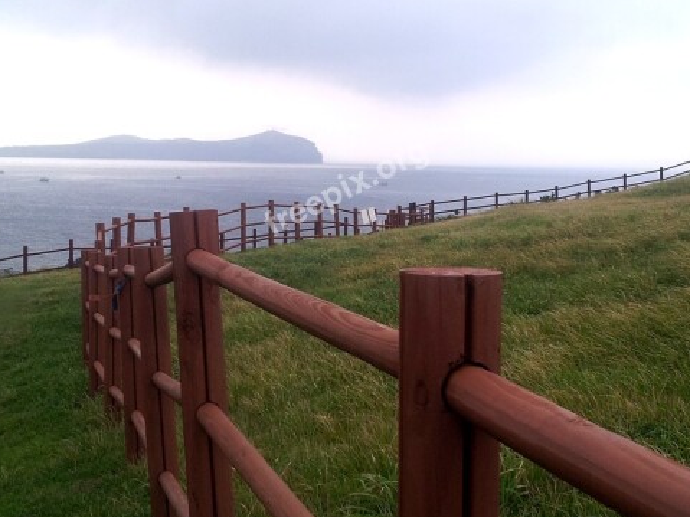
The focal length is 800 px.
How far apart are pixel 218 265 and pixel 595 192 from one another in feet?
117

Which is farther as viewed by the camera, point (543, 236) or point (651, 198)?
point (651, 198)

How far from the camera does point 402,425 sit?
4.23ft

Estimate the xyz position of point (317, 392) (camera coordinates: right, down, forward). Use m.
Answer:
(-0.19, 0.94, 5.72)

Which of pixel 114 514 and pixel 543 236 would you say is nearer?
pixel 114 514

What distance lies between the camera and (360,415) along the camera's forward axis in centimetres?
489

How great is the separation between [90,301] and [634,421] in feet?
18.5

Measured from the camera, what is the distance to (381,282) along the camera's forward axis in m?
9.98

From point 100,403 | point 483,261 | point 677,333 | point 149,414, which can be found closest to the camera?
point 149,414

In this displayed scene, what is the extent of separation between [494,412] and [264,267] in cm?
1282

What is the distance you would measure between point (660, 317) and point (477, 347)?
4973mm

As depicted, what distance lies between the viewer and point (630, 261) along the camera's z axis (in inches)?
341

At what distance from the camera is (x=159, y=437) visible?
150 inches

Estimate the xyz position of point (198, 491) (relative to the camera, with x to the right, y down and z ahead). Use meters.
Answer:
(-0.48, 0.76, 2.66)

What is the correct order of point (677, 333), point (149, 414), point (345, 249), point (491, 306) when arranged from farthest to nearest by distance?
1. point (345, 249)
2. point (677, 333)
3. point (149, 414)
4. point (491, 306)

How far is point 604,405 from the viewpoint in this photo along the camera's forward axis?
4.28m

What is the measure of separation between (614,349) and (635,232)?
214 inches

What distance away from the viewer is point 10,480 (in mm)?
5307

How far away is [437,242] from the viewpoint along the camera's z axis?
45.4 ft

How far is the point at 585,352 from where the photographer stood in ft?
17.6

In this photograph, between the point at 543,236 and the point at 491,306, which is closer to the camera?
the point at 491,306

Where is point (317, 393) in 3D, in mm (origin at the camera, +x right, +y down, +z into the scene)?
(-188, 948, 5678)

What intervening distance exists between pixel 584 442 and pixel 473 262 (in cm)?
961
